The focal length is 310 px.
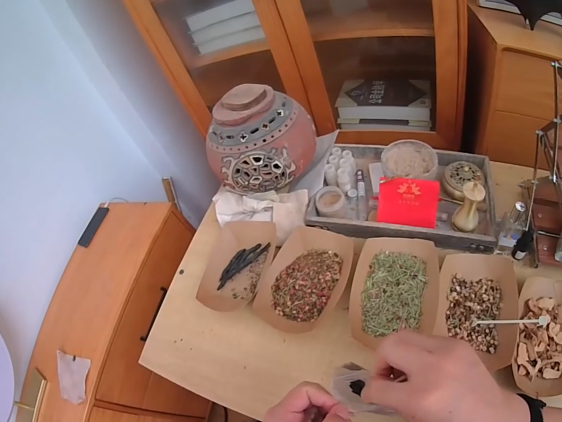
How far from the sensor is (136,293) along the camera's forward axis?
718mm

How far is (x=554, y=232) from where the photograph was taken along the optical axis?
1.110 feet

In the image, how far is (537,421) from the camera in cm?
14.7

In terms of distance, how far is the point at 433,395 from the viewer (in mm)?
168

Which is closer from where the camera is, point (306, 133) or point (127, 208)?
point (306, 133)

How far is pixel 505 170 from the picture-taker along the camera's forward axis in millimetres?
478

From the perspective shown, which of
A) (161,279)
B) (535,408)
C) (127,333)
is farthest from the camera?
(161,279)

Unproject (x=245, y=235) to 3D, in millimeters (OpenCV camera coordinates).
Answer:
(-65, 44, 557)

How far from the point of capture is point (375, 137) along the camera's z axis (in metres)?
0.80

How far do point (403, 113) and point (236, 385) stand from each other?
0.75 metres

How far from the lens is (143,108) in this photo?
95.2 centimetres

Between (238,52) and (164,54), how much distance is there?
21.4 cm

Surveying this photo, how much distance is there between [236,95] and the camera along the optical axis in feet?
1.65

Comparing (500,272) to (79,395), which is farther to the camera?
(79,395)

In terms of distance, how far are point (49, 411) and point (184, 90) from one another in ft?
3.39

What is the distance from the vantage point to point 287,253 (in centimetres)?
49.2

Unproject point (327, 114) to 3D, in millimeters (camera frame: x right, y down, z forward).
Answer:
(119, -257, 783)

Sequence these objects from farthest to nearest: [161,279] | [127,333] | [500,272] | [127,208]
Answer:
[127,208] → [161,279] → [127,333] → [500,272]

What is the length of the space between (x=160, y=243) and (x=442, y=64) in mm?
847

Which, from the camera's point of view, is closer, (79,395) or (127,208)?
(79,395)

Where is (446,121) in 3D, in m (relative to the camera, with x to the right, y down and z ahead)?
(0.406, -0.235, 0.667)

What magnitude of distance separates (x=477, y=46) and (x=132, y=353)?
3.784 ft

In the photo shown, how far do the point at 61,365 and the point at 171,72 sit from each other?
2.929ft
